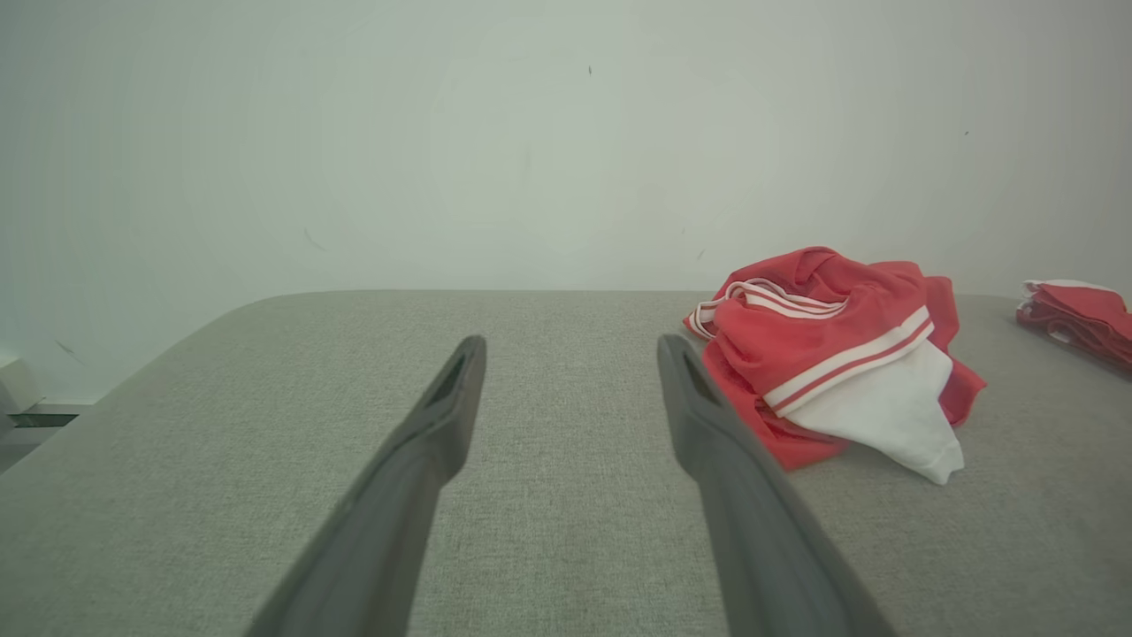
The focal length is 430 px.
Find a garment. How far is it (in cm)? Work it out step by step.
Location: (831, 328)
Edges: (706, 349), (975, 374)
Size in pixels = √((975 − 706)² + (374 − 349)²) = 270 px
Real size ≈ 19.3 cm
Depth = focal length × real size ÷ size in pixels = 430 × 19.3 ÷ 270 = 30.7 cm
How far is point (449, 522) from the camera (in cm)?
23.0
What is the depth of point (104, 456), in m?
0.267
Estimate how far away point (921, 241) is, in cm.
68.8
